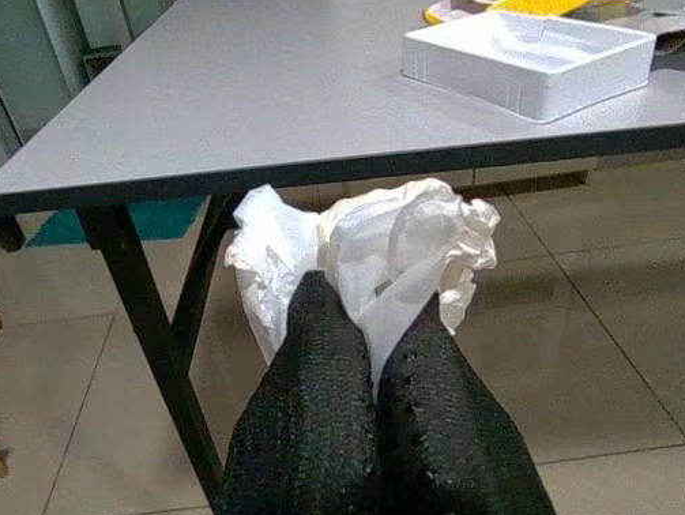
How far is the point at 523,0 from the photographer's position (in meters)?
0.51

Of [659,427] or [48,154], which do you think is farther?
[659,427]

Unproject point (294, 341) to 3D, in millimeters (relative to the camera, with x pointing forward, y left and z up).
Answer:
(72, 6, -11)

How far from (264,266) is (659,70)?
1.415 ft

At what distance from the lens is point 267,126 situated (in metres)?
0.42

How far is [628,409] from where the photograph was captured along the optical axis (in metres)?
1.02

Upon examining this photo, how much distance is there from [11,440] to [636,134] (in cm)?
117.7

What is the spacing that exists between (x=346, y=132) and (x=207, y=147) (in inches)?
3.97

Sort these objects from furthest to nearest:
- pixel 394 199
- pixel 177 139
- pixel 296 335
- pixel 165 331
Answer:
pixel 165 331, pixel 177 139, pixel 394 199, pixel 296 335

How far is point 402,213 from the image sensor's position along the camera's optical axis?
8.9 cm

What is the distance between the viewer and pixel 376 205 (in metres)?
0.10

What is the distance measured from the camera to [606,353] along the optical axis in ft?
3.70

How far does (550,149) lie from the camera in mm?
371

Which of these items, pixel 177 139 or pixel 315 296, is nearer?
pixel 315 296

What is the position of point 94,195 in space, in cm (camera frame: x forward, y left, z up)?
(37.7, 17.3, 4.3)

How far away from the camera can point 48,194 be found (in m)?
0.37

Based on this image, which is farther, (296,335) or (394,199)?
(394,199)

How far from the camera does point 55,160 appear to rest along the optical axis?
404 mm

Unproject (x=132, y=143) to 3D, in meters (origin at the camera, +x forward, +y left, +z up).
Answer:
(0.417, 0.161, 0.087)

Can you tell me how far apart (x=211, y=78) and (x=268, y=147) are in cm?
18.3

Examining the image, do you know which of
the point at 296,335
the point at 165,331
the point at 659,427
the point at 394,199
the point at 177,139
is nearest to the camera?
the point at 296,335
